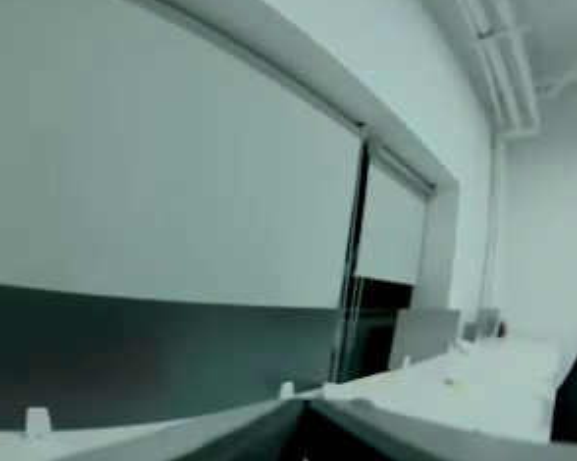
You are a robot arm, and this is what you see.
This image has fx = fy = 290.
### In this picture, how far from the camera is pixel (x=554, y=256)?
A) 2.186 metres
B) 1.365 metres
A) 2.186 metres

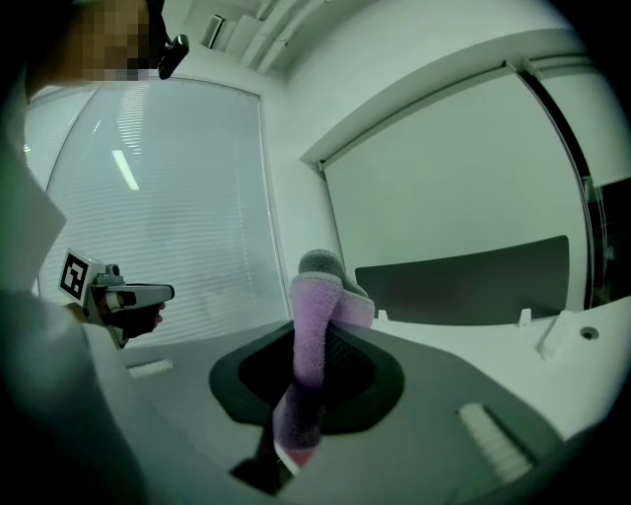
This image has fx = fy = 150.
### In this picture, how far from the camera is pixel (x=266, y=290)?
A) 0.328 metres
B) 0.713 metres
B) 0.713 metres

